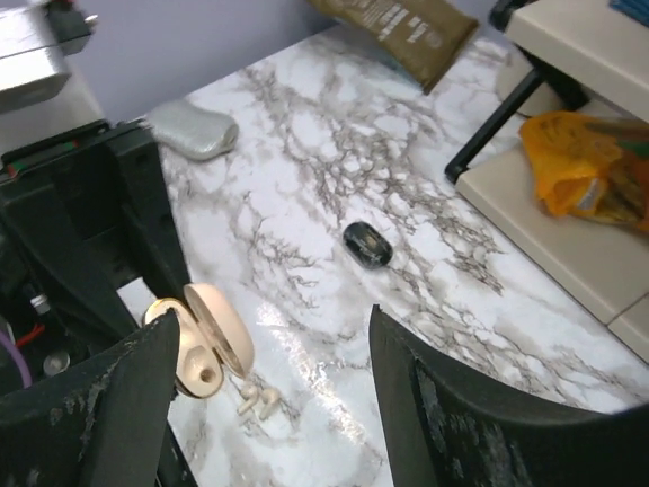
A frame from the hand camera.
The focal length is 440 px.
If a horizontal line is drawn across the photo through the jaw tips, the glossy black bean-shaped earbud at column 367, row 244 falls above it.
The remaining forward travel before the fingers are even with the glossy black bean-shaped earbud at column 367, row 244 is 0.269 metres.
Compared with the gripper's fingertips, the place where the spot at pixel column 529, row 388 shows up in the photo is lower.
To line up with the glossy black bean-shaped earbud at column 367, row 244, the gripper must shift right.
